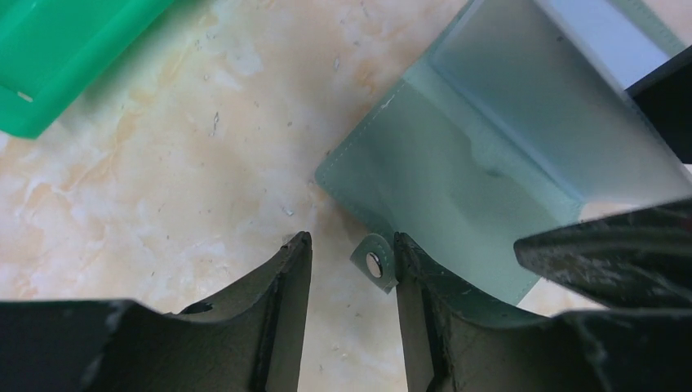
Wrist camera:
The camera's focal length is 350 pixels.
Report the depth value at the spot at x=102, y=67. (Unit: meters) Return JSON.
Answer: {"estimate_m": 0.134}
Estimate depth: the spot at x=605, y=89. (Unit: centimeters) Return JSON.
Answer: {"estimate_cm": 10.6}
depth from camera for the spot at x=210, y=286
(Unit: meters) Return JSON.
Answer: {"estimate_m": 0.162}
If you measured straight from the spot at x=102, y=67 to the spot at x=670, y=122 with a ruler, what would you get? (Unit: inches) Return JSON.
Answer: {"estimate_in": 7.6}
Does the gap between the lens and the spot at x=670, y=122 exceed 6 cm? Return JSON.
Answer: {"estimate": true}
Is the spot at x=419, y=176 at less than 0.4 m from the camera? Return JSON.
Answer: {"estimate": true}
